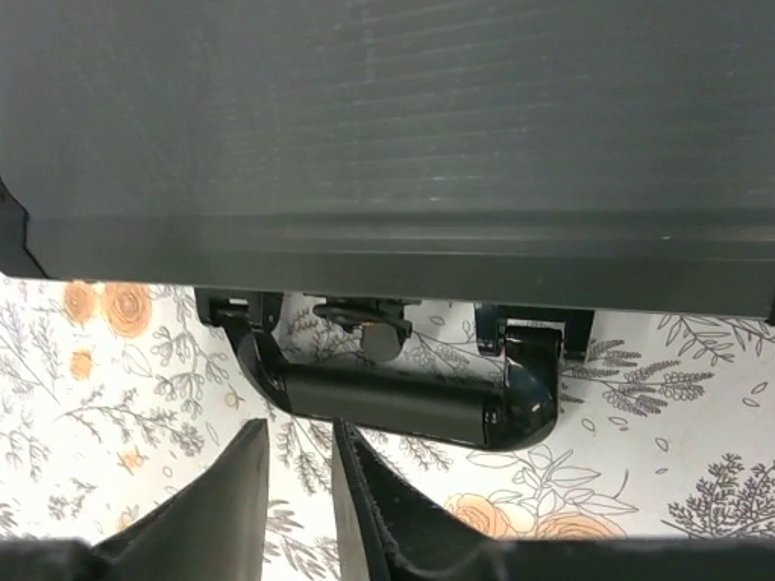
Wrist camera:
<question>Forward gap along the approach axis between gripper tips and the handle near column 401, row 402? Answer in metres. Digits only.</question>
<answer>0.057</answer>
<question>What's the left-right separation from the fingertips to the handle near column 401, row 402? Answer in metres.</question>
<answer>0.040 to the right</answer>
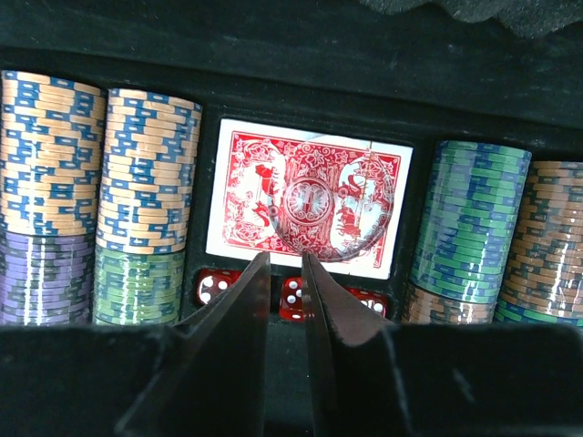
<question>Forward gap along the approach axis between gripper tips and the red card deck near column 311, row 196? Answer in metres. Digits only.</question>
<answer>0.033</answer>
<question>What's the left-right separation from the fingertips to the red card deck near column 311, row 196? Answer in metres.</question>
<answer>0.012 to the right</answer>
